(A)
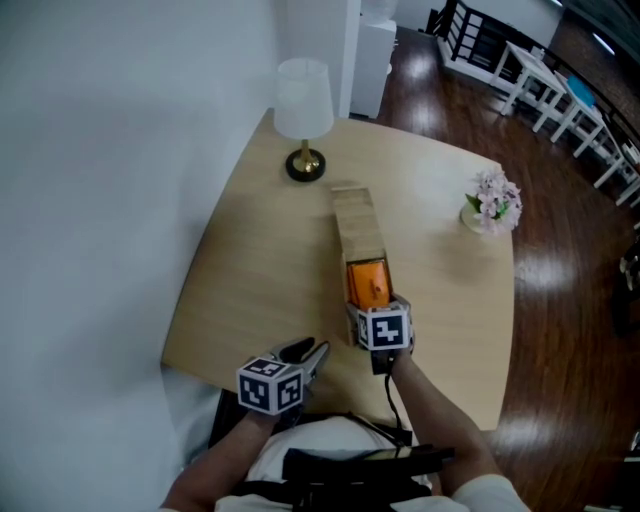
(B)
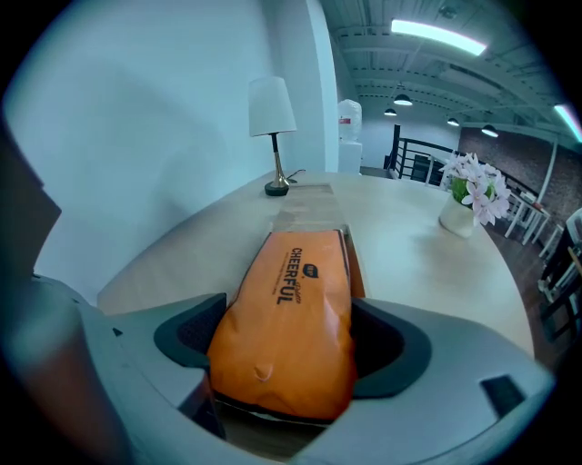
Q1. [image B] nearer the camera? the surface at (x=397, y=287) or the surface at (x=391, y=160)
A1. The surface at (x=397, y=287).

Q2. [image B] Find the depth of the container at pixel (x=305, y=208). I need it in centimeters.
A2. 24.0 cm.

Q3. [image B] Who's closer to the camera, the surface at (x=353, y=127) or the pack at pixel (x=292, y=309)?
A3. The pack at pixel (x=292, y=309).

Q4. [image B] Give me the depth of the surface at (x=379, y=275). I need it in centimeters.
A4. 19.2 cm.

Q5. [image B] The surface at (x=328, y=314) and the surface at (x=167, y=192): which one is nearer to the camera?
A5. The surface at (x=328, y=314).

